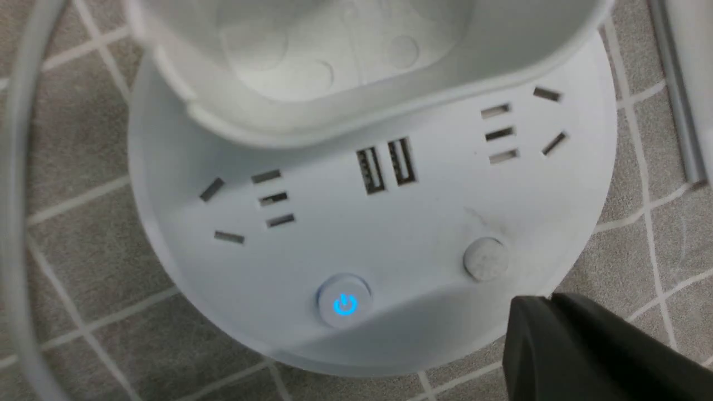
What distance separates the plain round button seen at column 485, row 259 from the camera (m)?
About 0.143 metres.
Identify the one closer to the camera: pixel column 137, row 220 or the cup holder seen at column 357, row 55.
The cup holder seen at column 357, row 55 is the nearer one.
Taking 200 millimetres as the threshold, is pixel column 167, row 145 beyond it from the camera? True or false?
false
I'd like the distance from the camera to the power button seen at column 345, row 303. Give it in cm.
It's about 14.0 centimetres away.
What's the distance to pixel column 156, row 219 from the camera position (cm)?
Depth: 13.1 centimetres.
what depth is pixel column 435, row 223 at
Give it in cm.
Close to 13.9 centimetres.
